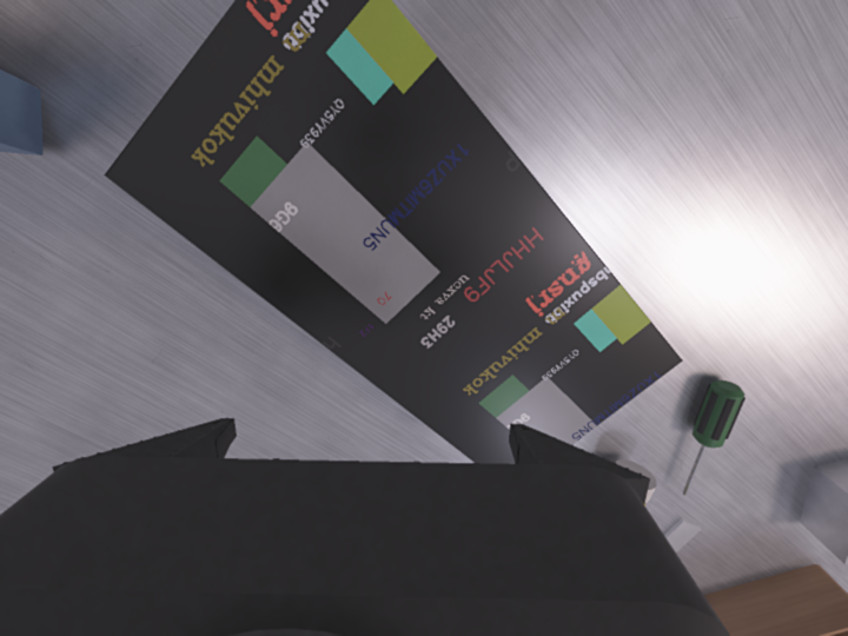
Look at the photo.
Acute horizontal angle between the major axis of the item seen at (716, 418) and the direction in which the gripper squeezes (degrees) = 87
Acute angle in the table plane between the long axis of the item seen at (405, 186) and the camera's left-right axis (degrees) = 46
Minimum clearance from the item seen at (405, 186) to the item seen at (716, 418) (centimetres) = 8.7
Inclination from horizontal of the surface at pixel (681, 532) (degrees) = 2
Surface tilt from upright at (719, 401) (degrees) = 37
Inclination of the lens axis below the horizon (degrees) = 65
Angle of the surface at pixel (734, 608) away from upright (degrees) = 0
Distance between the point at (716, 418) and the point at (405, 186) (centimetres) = 27.8
